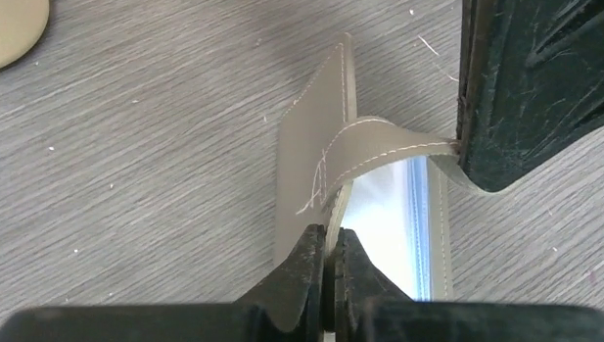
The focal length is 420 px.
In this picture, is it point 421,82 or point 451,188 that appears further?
point 421,82

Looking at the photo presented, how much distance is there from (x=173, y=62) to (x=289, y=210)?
11.4 cm

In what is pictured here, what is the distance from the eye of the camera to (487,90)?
0.087 m

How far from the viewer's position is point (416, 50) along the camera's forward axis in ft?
0.796

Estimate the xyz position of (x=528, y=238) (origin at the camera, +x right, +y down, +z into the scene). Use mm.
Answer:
(114, 34, 203)

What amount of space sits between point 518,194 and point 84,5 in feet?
0.835

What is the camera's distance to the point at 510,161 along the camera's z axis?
9.8 centimetres

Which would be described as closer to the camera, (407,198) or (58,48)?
(407,198)

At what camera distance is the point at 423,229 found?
196mm

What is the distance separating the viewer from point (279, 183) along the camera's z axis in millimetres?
194

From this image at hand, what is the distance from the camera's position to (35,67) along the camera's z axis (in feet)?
0.746

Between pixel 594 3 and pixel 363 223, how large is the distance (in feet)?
0.426

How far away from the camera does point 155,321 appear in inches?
1.35

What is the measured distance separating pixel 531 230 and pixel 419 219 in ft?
0.201

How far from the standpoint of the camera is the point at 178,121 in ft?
0.721

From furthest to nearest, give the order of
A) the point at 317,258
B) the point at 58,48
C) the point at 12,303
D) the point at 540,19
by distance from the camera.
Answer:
the point at 58,48
the point at 12,303
the point at 317,258
the point at 540,19

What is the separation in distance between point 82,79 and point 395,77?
0.164 meters

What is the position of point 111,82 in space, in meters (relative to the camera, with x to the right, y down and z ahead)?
(-0.097, -0.045, 0.226)

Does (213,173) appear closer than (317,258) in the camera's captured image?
No

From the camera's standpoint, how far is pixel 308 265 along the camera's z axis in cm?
10.8

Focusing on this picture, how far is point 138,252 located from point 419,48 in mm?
184

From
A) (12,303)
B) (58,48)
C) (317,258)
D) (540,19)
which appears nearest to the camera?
(540,19)

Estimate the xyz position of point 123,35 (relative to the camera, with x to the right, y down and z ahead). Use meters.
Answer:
(-0.095, -0.072, 0.237)
